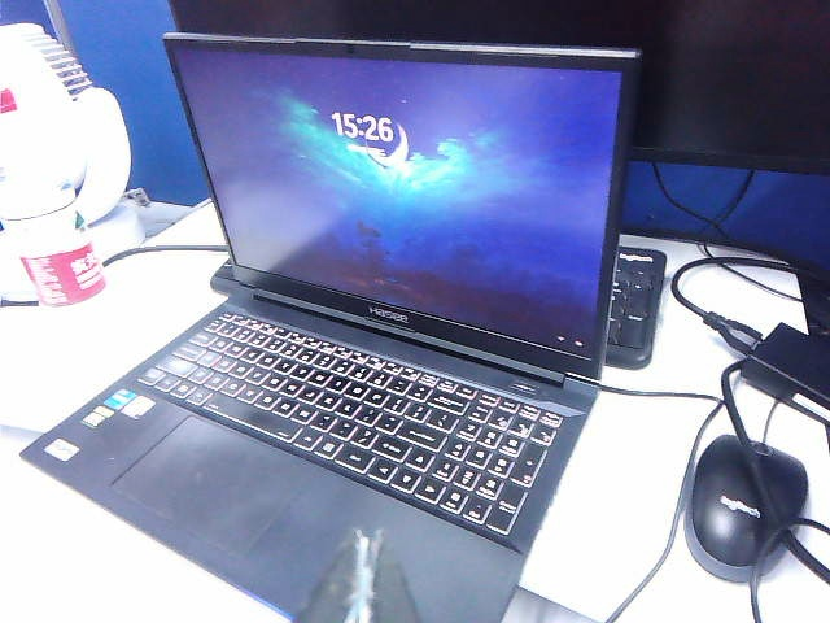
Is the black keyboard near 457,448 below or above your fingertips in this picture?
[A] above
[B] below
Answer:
[A]
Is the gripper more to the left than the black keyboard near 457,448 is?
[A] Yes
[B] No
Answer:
[A]
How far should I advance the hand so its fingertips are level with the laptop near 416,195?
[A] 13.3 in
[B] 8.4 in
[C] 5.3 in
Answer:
[A]
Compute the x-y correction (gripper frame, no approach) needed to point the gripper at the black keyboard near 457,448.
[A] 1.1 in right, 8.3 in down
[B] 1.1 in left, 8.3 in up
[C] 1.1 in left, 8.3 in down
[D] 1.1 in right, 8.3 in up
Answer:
[A]
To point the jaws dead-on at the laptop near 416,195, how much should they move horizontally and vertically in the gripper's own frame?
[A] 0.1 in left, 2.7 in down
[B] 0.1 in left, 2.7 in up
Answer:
[A]
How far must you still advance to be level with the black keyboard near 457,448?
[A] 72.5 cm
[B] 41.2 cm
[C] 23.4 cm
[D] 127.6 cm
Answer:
[C]
